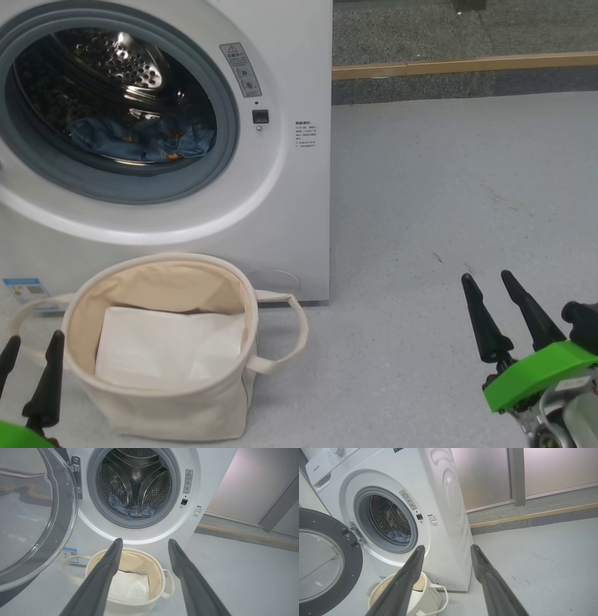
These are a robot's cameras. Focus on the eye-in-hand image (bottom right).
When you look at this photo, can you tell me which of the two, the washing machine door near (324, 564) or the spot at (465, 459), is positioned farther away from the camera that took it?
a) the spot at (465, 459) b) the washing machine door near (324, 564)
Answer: a
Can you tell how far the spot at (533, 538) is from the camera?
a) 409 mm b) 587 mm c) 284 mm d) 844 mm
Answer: d
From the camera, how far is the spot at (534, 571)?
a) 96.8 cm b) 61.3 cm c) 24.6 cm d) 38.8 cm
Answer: b
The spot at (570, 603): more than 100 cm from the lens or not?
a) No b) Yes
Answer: a
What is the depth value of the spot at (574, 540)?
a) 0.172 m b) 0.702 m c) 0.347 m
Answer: b
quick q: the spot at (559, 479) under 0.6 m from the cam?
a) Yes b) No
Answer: b
